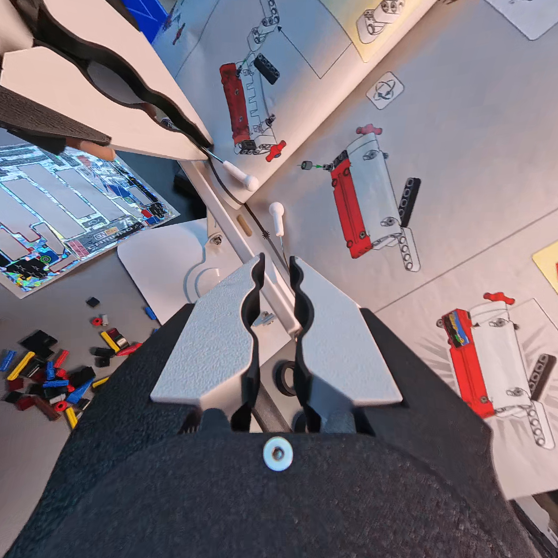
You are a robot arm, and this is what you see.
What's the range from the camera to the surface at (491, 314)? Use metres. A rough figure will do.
0.14 metres
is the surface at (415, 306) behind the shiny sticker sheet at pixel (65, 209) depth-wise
no
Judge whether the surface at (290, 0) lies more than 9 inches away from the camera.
no
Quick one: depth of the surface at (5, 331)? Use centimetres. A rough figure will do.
21 centimetres
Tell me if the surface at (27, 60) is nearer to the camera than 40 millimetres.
no
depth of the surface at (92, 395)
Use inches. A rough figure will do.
9 inches
